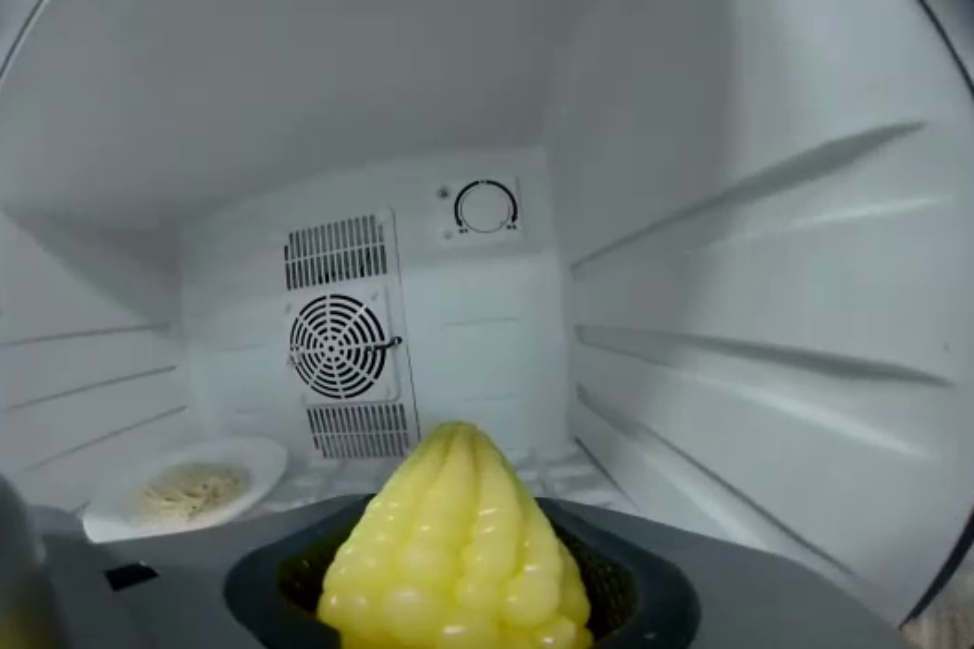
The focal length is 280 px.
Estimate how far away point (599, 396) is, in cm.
14.7
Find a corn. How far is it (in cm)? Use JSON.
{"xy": [451, 590], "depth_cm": 5.9}
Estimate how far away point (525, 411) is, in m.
0.205
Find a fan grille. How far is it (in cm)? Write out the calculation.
Pixel: (337, 337)
Edge pixels: (339, 294), (339, 398)
Apparent size = 398 − 294 = 104 px
Physical size ≈ 8.0 cm
Depth = focal length × physical size / apparent size = 280 × 8.0 / 104 = 21.5 cm
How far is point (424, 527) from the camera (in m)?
0.076
